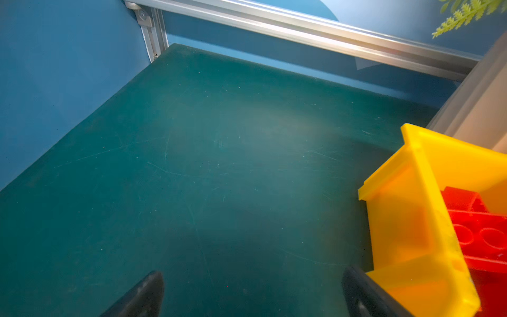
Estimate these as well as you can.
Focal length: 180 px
**Which direction, left or right, aligns the end effector with the yellow bin at (406, 219)? Return JSON.**
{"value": "right"}

**Given the gripper's current pointing direction, how far ahead of the fingertips is the yellow bin at (406, 219), in cm? Return JSON.**
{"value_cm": 4.6}

